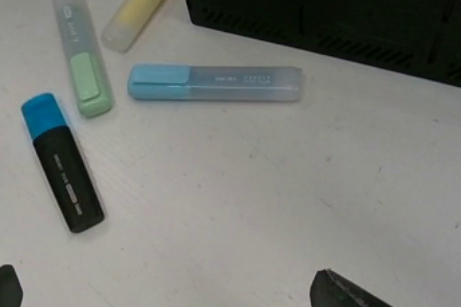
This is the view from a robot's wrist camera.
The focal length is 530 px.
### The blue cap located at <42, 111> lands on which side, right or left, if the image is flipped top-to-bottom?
Left

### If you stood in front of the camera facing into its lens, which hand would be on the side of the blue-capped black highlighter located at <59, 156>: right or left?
Right

